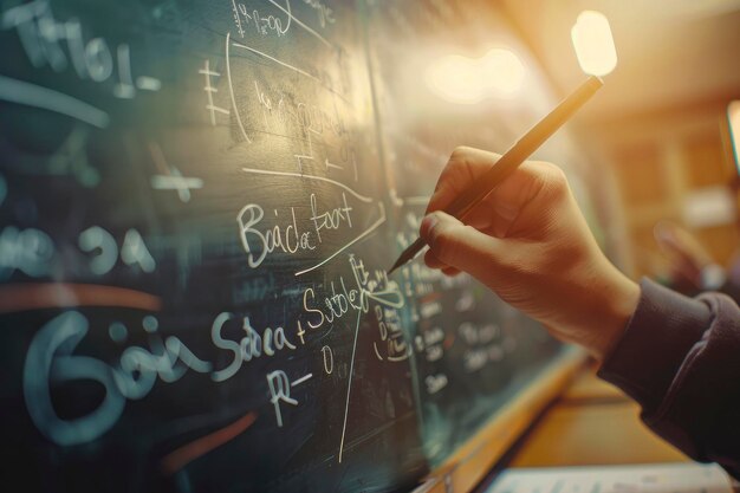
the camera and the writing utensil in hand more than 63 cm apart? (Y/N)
N
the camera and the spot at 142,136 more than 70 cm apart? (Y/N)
N
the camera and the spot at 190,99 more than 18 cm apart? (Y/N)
Y
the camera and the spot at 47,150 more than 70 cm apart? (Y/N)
N
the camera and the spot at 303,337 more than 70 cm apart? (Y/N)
N
